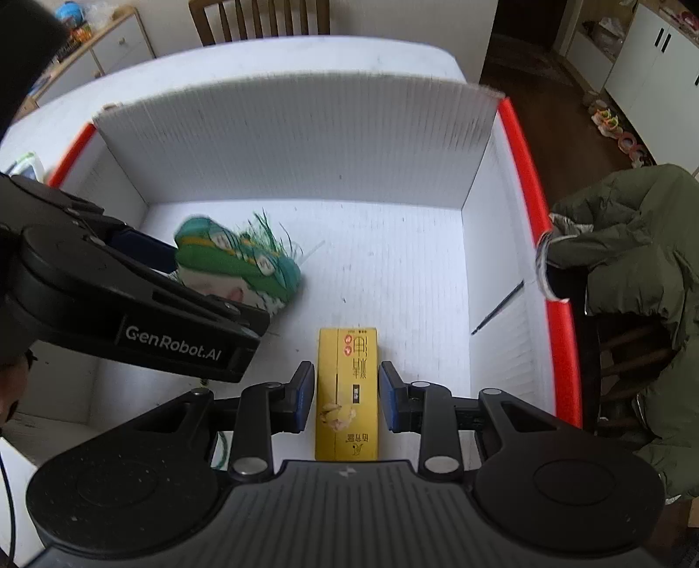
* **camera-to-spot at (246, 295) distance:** 0.17 metres.
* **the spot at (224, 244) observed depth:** 0.17 metres.
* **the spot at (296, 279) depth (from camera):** 0.21 metres.
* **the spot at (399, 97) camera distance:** 0.16 metres.
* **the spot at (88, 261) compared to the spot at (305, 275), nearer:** The spot at (88, 261).
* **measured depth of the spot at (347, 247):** 0.23 metres.
